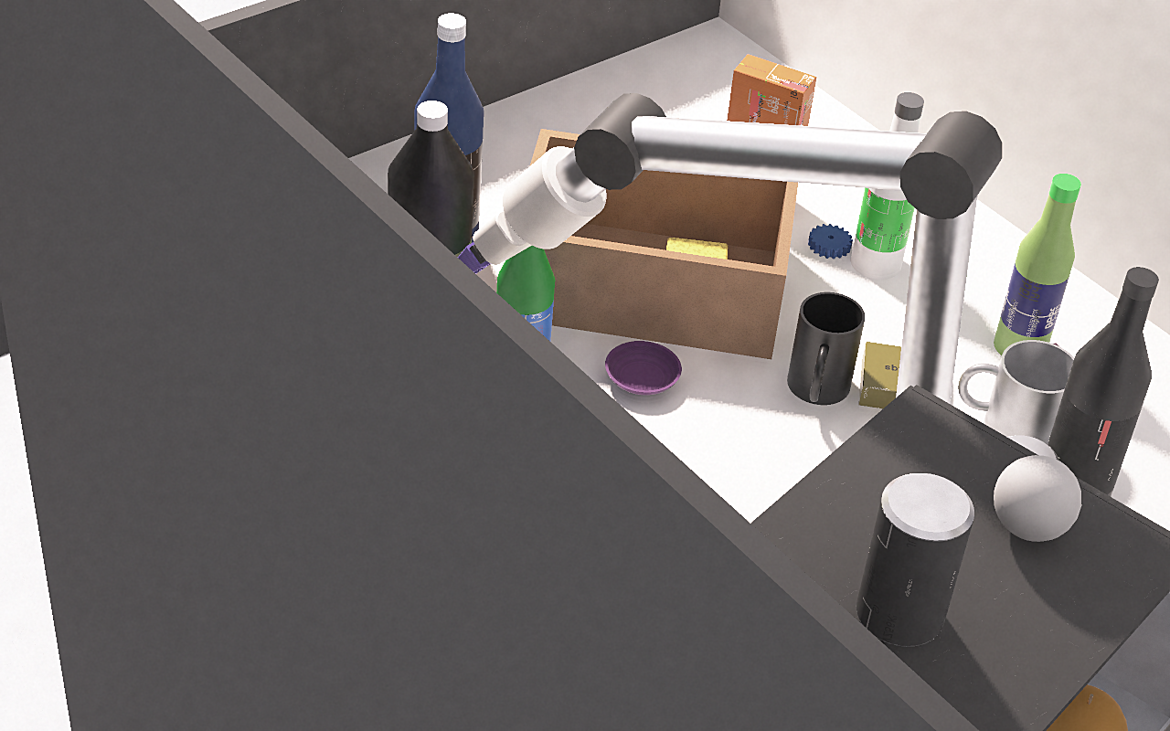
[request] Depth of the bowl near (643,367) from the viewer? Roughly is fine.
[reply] 2.2 metres
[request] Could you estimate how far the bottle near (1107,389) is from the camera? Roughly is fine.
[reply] 1.9 metres
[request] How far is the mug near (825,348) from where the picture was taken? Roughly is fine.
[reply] 2.1 metres
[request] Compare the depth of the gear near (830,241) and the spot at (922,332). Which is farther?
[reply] The gear near (830,241)
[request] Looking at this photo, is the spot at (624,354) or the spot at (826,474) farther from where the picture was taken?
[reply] The spot at (624,354)
